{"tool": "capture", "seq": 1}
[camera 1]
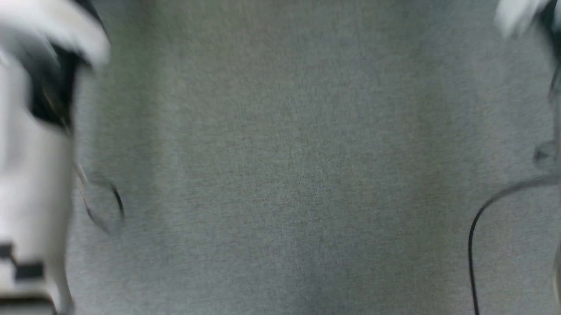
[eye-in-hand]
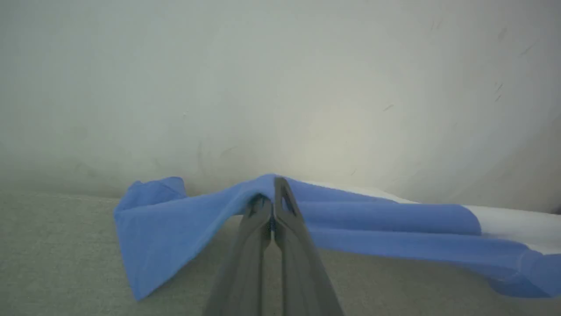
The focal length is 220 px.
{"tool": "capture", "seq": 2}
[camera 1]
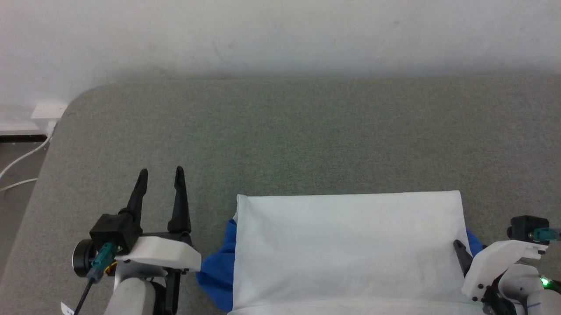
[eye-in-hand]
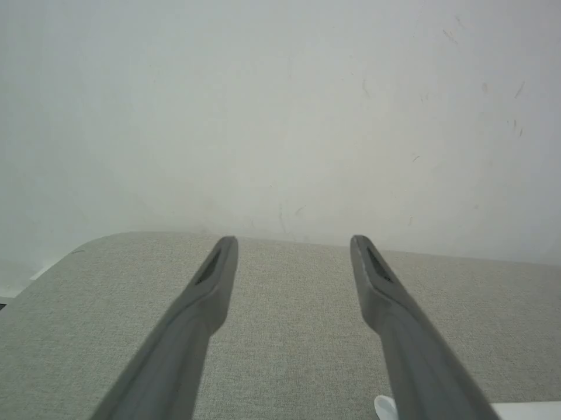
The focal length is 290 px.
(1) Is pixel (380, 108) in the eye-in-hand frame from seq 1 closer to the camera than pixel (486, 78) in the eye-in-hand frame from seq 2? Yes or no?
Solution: yes
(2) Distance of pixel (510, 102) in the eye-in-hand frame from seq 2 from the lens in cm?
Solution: 44.6 centimetres
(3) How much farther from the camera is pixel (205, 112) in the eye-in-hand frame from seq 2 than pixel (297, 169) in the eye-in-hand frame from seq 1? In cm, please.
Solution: 14.5 centimetres
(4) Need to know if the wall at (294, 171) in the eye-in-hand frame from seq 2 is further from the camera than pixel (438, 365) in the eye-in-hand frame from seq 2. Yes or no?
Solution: yes
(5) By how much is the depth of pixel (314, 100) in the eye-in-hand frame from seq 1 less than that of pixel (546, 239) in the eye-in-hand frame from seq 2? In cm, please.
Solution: 29.5 centimetres
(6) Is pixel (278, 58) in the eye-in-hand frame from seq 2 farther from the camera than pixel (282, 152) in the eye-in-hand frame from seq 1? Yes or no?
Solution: yes
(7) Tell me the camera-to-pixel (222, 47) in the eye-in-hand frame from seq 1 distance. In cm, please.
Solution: 22.0 centimetres
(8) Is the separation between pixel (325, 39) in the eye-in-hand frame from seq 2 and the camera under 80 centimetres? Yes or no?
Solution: yes
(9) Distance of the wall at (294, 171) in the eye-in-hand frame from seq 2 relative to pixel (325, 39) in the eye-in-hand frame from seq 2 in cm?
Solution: 22.6 centimetres
